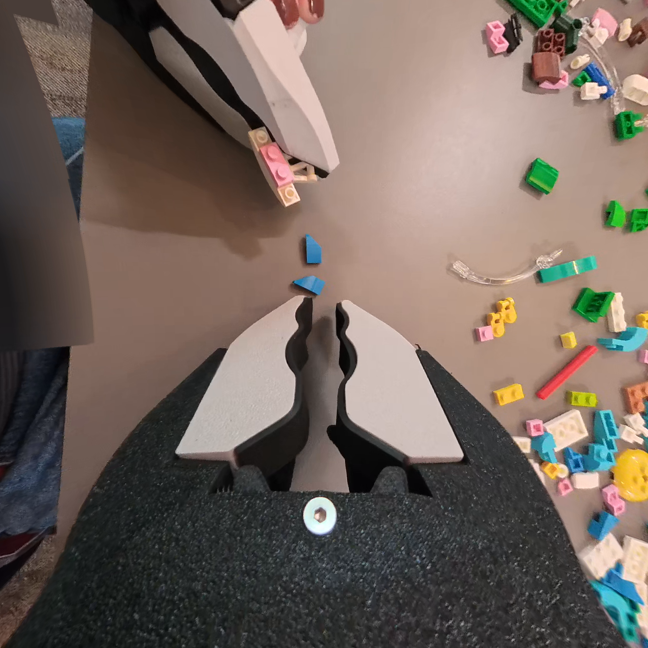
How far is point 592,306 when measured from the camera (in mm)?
170

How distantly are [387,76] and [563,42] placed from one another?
0.113 metres

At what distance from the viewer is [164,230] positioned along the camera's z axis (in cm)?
14.2

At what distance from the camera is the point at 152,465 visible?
6.0cm

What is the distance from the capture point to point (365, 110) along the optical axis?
0.157m

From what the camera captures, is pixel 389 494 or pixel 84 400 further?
pixel 84 400

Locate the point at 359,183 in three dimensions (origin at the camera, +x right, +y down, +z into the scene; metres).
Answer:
(0.020, -0.079, 0.156)

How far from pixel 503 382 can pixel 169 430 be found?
0.175m

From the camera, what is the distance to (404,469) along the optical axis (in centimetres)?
6.2

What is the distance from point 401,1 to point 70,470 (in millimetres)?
308

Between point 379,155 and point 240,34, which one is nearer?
point 240,34

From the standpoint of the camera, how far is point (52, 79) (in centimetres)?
78.1

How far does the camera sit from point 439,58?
16.3cm

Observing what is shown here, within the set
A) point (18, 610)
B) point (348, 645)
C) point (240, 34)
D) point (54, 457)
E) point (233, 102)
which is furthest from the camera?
point (18, 610)

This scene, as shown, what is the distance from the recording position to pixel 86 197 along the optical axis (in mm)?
138

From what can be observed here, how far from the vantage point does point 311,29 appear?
15.3cm

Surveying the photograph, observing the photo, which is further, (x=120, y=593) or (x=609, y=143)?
(x=609, y=143)

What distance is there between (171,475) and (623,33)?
0.328 meters

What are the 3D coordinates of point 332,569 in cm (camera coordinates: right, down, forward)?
(0.1, 3.8, 4.3)

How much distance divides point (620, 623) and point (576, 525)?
0.057 meters

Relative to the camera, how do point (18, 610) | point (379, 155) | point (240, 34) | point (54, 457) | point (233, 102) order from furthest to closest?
point (18, 610), point (54, 457), point (379, 155), point (233, 102), point (240, 34)

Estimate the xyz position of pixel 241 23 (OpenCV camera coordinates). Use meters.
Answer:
(-0.025, -0.092, 0.085)

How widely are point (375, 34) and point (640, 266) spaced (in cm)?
21.7
